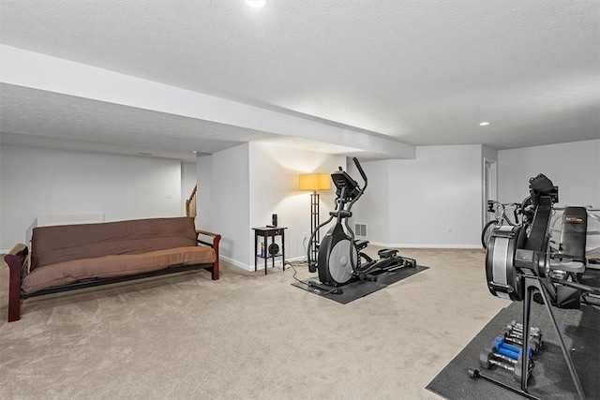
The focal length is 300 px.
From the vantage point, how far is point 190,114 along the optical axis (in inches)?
123

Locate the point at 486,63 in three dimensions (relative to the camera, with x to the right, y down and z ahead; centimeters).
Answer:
(156, -115, 250)

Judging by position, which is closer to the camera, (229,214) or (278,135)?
(278,135)

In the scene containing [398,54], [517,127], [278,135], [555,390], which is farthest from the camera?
[517,127]

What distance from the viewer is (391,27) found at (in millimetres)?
1950

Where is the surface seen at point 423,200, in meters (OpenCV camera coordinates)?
(2.75, 0.00, 6.65)

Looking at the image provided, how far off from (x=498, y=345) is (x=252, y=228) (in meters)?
3.41

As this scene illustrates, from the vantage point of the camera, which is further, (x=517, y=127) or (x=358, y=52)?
(x=517, y=127)

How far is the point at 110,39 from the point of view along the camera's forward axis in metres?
2.11

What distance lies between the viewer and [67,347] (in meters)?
2.37

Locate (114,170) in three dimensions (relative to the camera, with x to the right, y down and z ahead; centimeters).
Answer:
(-438, -69, 706)

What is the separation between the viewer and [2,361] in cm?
216

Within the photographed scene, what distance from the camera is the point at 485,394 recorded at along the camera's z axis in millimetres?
1763

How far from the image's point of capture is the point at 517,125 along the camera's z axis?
15.6 feet

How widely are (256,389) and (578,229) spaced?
317 centimetres

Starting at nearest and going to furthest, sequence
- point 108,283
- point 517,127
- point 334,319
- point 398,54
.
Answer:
point 398,54, point 334,319, point 108,283, point 517,127

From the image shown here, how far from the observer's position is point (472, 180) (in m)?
6.41

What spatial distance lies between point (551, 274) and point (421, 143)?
4395 millimetres

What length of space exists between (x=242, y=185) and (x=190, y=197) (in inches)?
154

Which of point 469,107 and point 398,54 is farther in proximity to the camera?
point 469,107

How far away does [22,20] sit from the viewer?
1.88m

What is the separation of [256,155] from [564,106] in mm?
4151

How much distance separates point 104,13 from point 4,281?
4212mm
